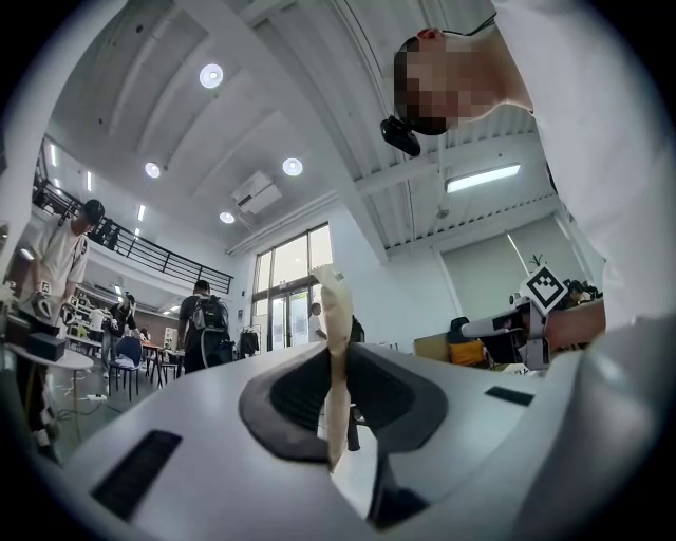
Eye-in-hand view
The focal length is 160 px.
A string stretched from the point at (271,198) to the point at (262,335) would measure 4.32 meters.
A string stretched from the point at (415,347) to the point at (386,273) would measure 1.57 meters.
A string stretched from the point at (362,256) to the point at (264,147) would measure 3.91 meters.
The image puts the point at (439,334) at a depth of 2.37 meters.
Along the camera's viewing axis, the point at (271,198) is 4.55 meters out.
The point at (362,256) appears at a camera distance of 3.70 meters.
The camera is separated from the point at (262,335) by 4.51 meters.
